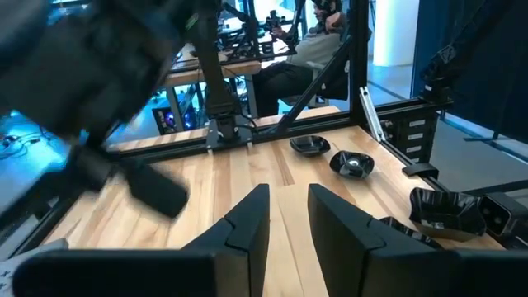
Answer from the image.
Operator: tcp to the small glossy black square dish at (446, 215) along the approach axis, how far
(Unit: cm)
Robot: Approximately 25.3 cm.
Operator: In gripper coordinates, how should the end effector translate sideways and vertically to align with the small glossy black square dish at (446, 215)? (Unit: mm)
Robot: 267 mm to the right, then 177 mm down.
